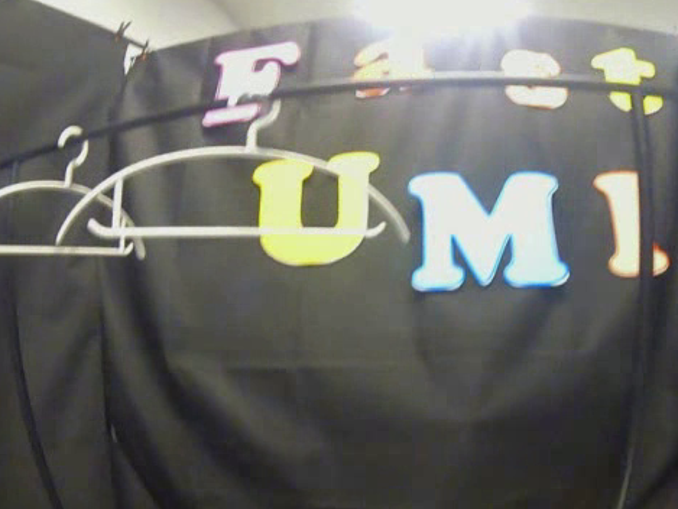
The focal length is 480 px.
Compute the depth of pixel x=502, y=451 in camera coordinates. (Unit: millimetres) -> 932 mm
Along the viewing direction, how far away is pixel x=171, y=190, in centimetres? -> 132.1 cm
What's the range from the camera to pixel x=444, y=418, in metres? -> 0.968 m
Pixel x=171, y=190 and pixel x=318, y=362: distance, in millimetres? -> 734 mm
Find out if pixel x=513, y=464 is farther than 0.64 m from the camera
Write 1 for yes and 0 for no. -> 1
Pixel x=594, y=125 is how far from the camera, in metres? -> 1.112 m
